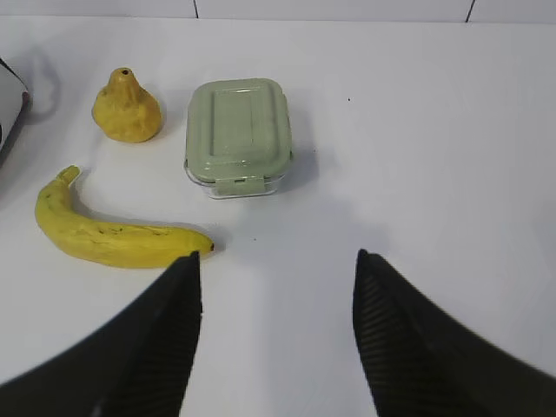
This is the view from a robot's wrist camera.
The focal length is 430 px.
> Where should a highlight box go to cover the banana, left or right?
left
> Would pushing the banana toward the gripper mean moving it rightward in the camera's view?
yes
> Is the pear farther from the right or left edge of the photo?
right
